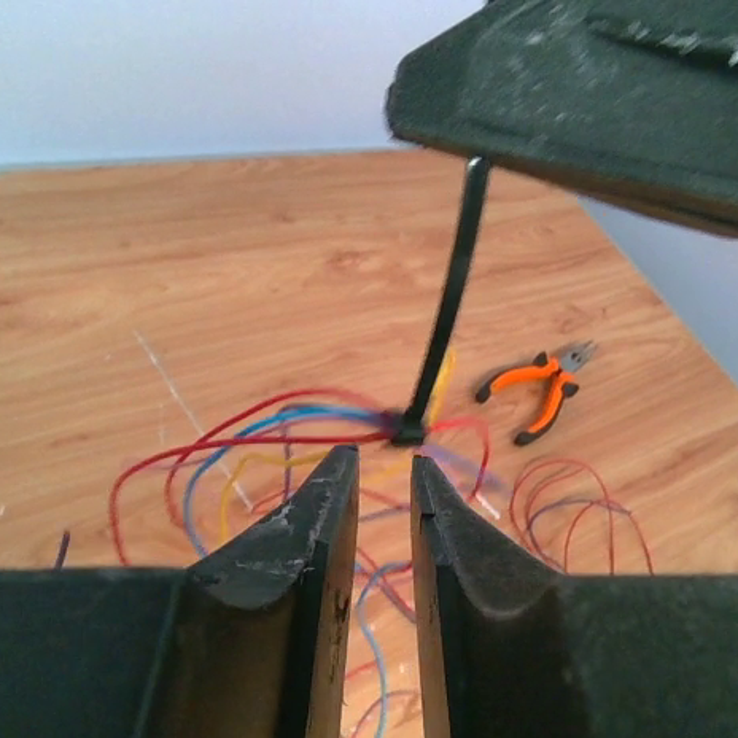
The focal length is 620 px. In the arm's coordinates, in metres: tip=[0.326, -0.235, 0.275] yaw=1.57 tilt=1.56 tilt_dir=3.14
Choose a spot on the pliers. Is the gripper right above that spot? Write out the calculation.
Pliers: at (555, 372)
Spot straight below the gripper: (246, 703)
Error right in the image ≈ 0.230 m
Error up in the image ≈ 0.288 m
Image right, in the arm's axes = (cos(yaw), sin(yaw)) = (cos(1.57), sin(1.57)) = (0.001, 1.000)
Image up, in the arm's axes = (-sin(yaw), cos(yaw)) = (-1.000, 0.001)
Move = error right × image right + error up × image up = 0.230 × (0.001, 1.000) + 0.288 × (-1.000, 0.001) = (-0.288, 0.230) m
Target = tip + move = (0.326, -0.235) + (-0.288, 0.230) = (0.038, -0.005) m
Length of the move = √((-0.288)² + 0.230²) = 0.369 m
Lined up (within 0.02 m)? 0.369 ≥ 0.02, so no
